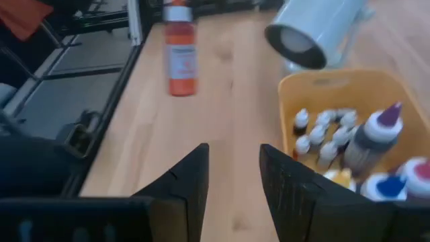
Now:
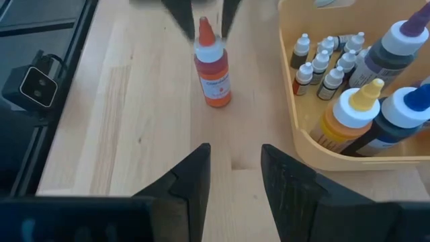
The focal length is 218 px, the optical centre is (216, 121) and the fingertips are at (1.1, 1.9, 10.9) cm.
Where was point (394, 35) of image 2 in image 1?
[371, 125]
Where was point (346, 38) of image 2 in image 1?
[342, 113]
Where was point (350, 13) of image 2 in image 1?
[346, 91]
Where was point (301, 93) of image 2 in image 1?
[301, 160]
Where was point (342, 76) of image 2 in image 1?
[334, 152]
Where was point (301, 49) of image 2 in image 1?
[299, 123]
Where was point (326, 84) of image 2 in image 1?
[321, 156]
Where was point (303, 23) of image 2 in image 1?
[304, 96]
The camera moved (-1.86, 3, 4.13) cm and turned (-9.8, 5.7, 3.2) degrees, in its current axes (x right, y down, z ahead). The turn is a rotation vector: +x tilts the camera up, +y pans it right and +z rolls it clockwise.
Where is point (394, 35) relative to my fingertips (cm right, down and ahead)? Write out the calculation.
Match in image 1: (371, 125)
Lens distortion: small
With the camera's turn undone = (371, 125) rotated by (9.8, -5.7, -3.2) degrees = (341, 81)
Disparity in x = 341 - 394 = -53 px
Pixels from centre = 341 - 216 = 125 px
Depth = (focal length * move right - pixels from centre * move ahead) / disparity = (218 * (-1.86) - 125 * 4.13) / (-53) = (-405.48 - 516.25) / (-53) = -921.73 / (-53) = 17.4 cm
Right of the camera = (x - centre x) * depth / focal length = (394 - 216) * 17.4 / 218 = 14.2 cm
Down from the camera = (y - centre y) * depth / focal length = (35 - 121) * 17.4 / 218 = -6.9 cm
From the fingertips = (right, down, depth) - fingertips = (14.2, -6.9, 17.4) - (1.1, 1.9, 10.9) = (13.1, -8.8, 6.5) cm
Between the fingers? no
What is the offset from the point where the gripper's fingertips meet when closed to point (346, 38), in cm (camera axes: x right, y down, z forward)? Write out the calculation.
Match in image 1: (342, 113)
Lens distortion: small
With the camera's turn undone = (342, 113) rotated by (9.8, -5.7, -3.2) degrees = (315, 70)
Disparity in y = 70 - 38 = 32 px
Pixels from centre = 70 - 121 = -51 px
Depth = (focal length * move down - pixels from centre * move ahead) / disparity = (218 * 3 - (-51) * 4.13) / 32 = (654 - (-210.63)) / 32 = 864.63 / 32 = 27.0 cm
Right of the camera ~ 16.3 cm
Down from the camera ~ -10.4 cm
From the fingertips = (right, down, depth) - fingertips = (16.3, -10.4, 27.0) - (1.1, 1.9, 10.9) = (15.2, -12.3, 16.1) cm
Between the fingers? no
